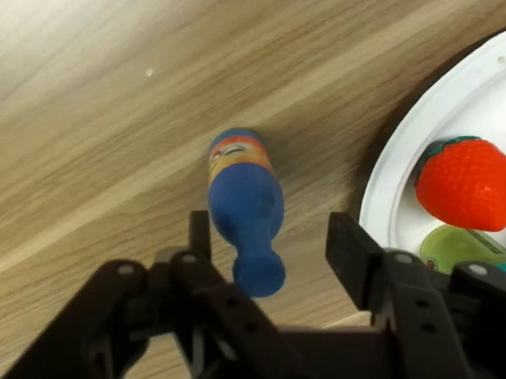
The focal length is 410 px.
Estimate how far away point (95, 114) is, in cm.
22.7
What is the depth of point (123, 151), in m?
0.236
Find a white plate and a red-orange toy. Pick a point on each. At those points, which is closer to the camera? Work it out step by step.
White plate: at (488, 101), depth ≈ 21.3 cm
Red-orange toy: at (468, 176), depth ≈ 19.2 cm
Compare the depths: 19.2 < 21.3
Closer: red-orange toy
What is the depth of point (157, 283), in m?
0.119
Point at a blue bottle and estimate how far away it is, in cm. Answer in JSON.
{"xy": [245, 189], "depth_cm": 16.5}
